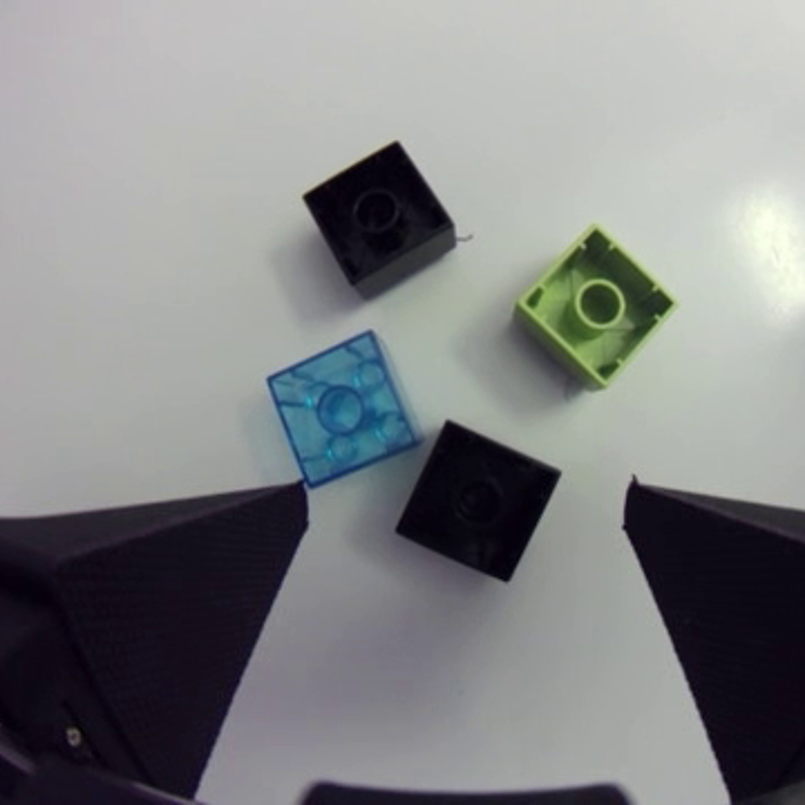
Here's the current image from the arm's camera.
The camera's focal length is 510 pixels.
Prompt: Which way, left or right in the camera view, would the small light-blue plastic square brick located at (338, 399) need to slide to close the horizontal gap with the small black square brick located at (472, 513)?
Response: right

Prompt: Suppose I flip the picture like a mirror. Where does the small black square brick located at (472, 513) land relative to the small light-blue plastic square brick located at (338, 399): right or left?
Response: left

